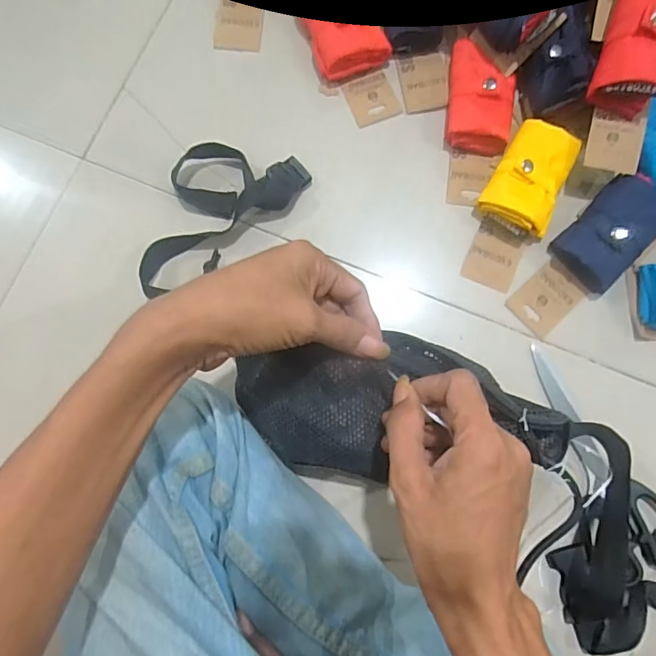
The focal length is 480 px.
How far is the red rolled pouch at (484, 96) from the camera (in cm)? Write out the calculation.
Opposite edges: (470, 39), (460, 152)
Physical size ≈ 10.6 cm
Size in the image = sqrt((470 - 460)^2 + (152 - 39)^2) = 113 px
Depth = focal length * physical size / size in the image = 480 * 10.6 / 113 = 45.0 cm
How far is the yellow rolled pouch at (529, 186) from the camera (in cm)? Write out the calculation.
Opposite edges: (554, 125), (507, 225)
Physical size ≈ 9.8 cm
Size in the image = sqrt((554 - 507)^2 + (225 - 125)^2) = 110 px
Depth = focal length * physical size / size in the image = 480 * 9.8 / 110 = 42.8 cm
